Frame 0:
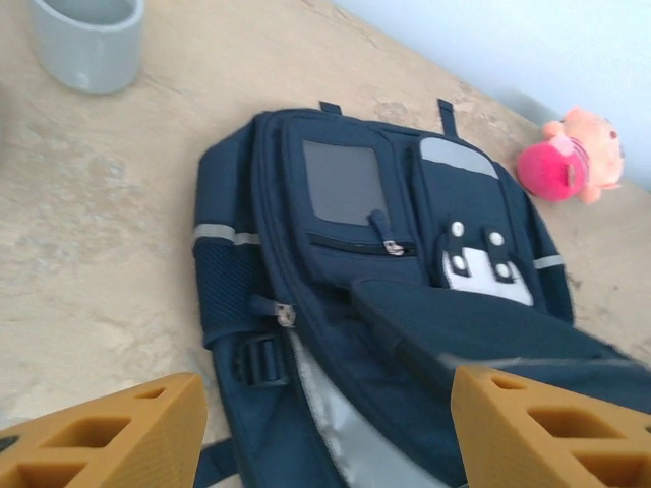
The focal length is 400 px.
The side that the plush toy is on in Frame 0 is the right.
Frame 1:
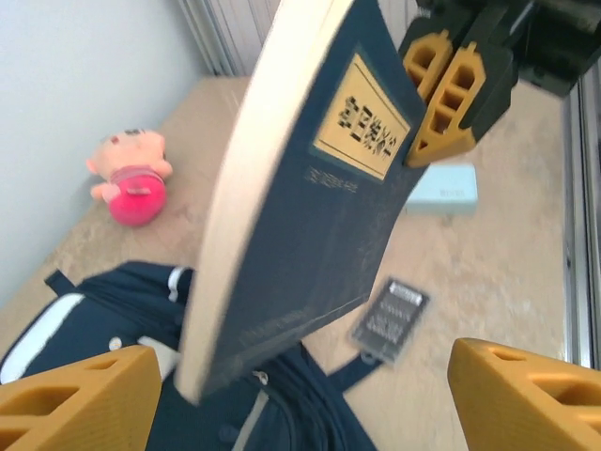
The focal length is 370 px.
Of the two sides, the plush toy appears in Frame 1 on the left.
